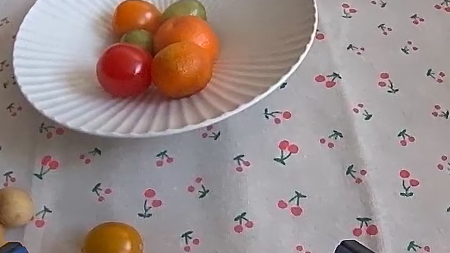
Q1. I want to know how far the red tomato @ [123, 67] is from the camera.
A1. around 11.5 in

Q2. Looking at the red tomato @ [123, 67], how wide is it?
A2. around 1.4 in

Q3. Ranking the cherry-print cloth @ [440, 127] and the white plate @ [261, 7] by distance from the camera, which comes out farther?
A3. the white plate

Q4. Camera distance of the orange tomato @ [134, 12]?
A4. around 13.6 in

